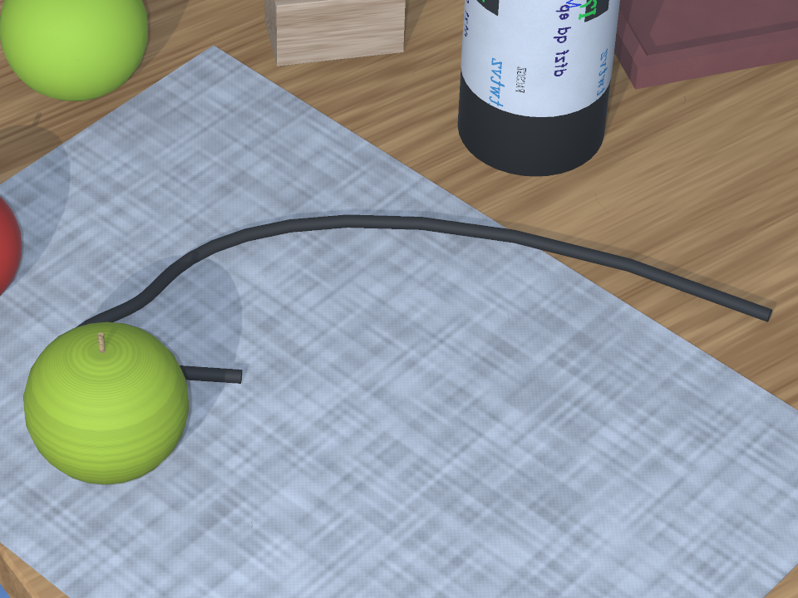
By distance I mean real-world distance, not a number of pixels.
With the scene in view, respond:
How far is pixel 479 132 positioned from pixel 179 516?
0.905 feet

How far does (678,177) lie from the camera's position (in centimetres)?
126.6

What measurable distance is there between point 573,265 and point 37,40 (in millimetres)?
290

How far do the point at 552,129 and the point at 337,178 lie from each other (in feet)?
0.365

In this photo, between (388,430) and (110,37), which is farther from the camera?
(110,37)

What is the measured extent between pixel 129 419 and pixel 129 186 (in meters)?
0.211

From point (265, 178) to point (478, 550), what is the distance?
10.15 inches

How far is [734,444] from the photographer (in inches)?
44.85

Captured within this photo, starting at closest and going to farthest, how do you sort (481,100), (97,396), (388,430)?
1. (97,396)
2. (388,430)
3. (481,100)

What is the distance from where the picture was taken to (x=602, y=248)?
1228 mm

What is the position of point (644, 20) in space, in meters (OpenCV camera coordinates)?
(0.133, -0.151, 1.349)

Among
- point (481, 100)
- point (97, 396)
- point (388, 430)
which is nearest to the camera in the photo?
point (97, 396)

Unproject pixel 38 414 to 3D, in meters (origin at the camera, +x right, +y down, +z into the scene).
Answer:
(-0.155, 0.050, 1.078)

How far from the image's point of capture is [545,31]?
1.196 metres

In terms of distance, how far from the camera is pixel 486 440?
1137mm

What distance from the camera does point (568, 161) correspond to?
1.262 m

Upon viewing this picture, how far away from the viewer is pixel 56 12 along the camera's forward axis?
124.4cm

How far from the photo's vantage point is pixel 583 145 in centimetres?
126.1

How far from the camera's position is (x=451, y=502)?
1.110 meters

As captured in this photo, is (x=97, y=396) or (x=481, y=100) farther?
(x=481, y=100)

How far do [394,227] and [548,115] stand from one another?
0.309 ft

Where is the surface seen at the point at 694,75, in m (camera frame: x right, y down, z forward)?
(0.156, -0.118, 1.319)
